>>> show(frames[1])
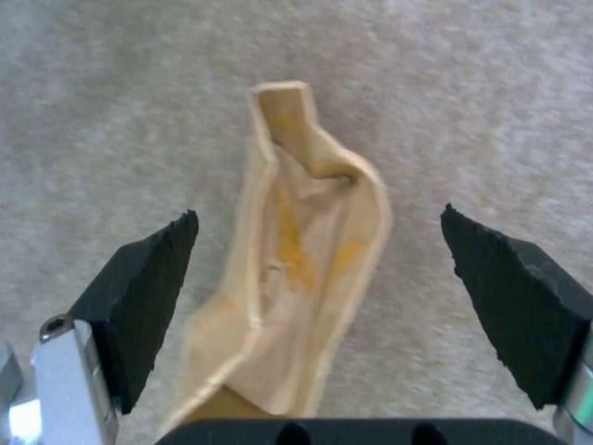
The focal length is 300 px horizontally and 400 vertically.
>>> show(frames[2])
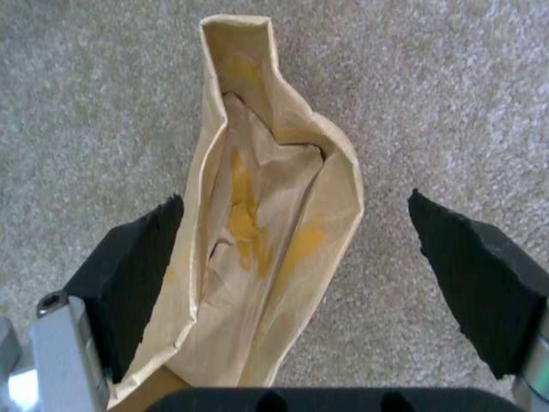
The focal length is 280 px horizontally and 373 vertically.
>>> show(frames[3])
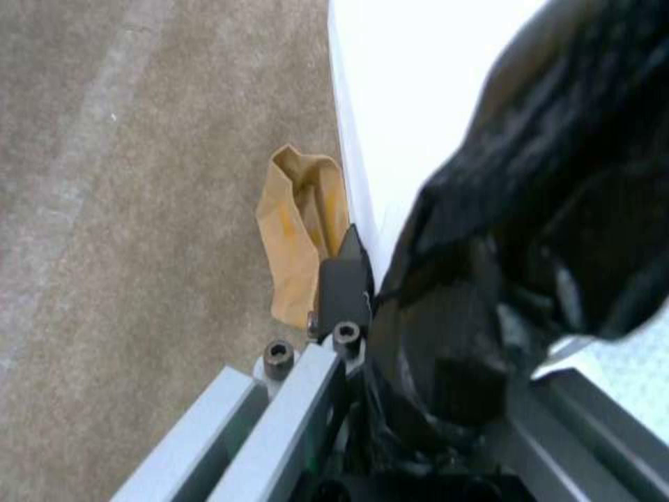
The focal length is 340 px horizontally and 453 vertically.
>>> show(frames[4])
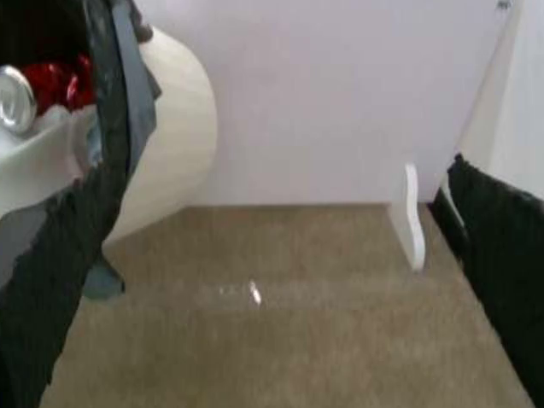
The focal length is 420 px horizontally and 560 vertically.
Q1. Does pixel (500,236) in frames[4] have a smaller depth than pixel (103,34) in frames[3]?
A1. yes

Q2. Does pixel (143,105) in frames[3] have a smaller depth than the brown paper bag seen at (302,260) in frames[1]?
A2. no

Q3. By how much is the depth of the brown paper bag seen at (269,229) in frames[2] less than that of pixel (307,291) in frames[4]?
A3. 61.3 cm

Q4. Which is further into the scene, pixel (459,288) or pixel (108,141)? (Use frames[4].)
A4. pixel (459,288)

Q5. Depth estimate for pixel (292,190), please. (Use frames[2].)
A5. approx. 17.2 cm

